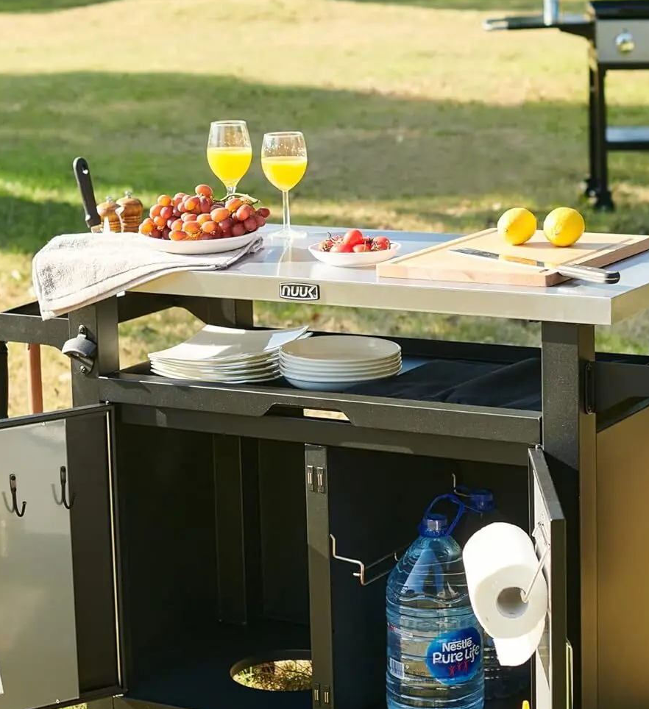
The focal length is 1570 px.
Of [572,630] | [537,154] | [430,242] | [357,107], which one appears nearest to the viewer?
[572,630]

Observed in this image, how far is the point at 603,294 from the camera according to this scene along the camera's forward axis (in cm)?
296

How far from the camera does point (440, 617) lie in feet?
11.4

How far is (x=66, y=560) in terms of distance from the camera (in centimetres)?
361

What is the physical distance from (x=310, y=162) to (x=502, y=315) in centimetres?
942

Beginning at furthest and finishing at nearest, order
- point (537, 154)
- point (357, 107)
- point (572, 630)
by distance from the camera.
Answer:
point (357, 107) > point (537, 154) > point (572, 630)

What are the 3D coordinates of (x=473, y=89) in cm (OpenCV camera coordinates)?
(152, -271, 1606)

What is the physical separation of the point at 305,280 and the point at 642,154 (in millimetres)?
9739

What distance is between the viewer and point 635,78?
16.7 m

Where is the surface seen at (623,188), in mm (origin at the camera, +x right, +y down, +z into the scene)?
(2096, -1163, 10996)

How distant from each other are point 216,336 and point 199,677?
2.73 ft

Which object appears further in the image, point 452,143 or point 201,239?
point 452,143

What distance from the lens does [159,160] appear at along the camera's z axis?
1252 cm

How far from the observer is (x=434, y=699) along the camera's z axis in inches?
137

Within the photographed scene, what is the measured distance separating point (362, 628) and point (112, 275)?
3.20 ft

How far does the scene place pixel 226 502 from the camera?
4.19 meters

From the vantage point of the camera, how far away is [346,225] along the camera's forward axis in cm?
983

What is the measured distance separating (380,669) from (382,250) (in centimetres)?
98

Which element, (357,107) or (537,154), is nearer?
(537,154)

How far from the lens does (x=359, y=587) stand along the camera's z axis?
3515mm

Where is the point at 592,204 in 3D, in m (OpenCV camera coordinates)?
(1.78, -0.99, 10.39)

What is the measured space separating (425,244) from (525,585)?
3.34ft
